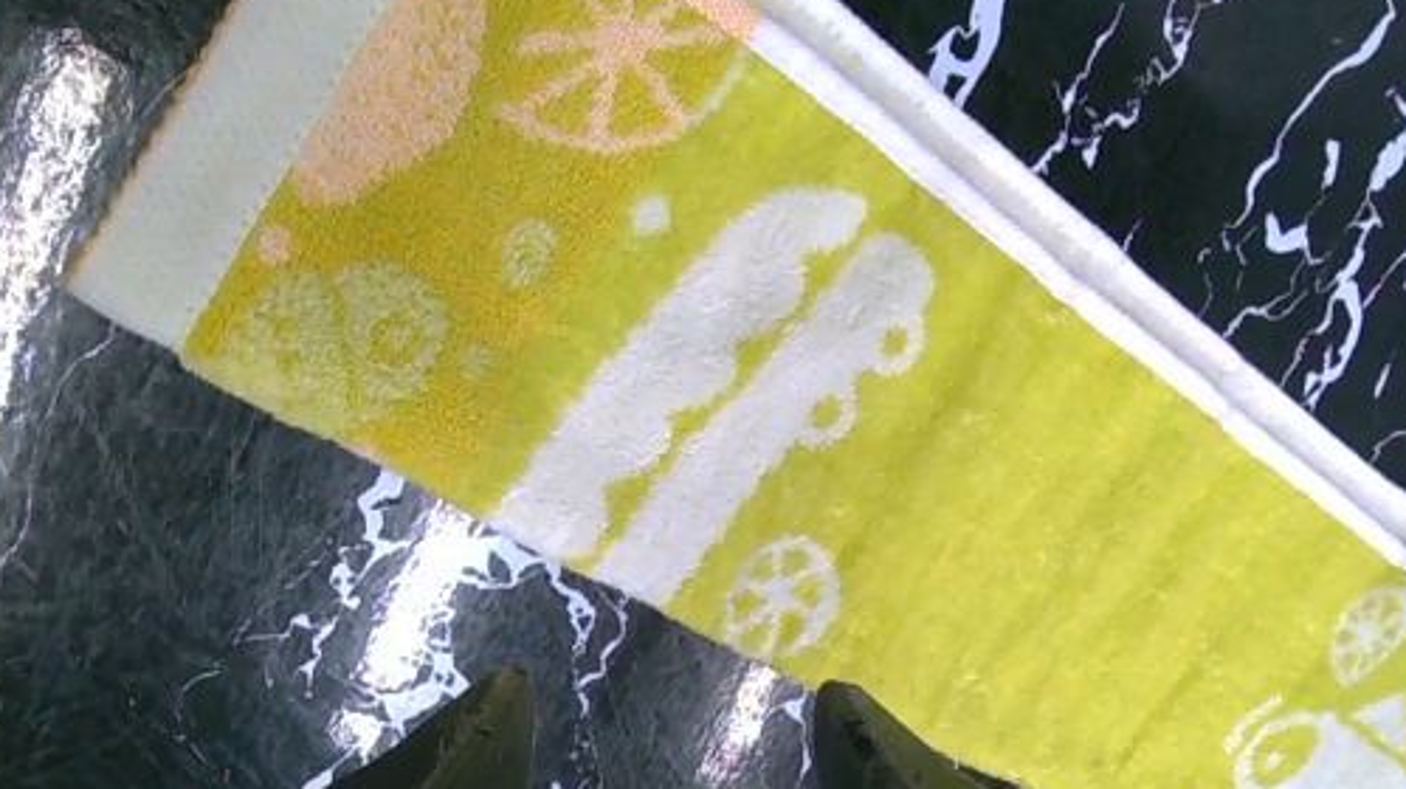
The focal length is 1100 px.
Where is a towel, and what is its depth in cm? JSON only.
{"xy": [533, 193], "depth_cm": 20.4}
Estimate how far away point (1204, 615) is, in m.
0.310
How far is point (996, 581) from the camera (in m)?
0.276
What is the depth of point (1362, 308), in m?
0.296
